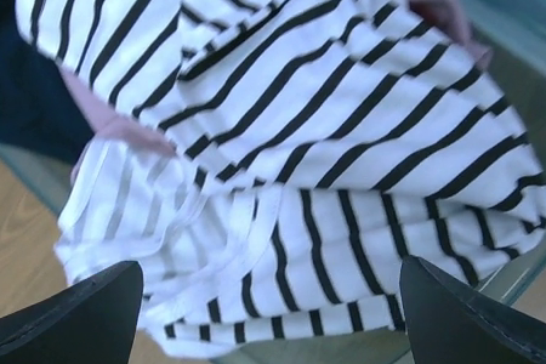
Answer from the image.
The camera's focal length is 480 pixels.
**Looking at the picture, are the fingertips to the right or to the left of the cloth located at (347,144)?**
left

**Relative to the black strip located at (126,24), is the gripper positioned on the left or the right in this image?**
right

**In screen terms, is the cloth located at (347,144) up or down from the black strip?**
down

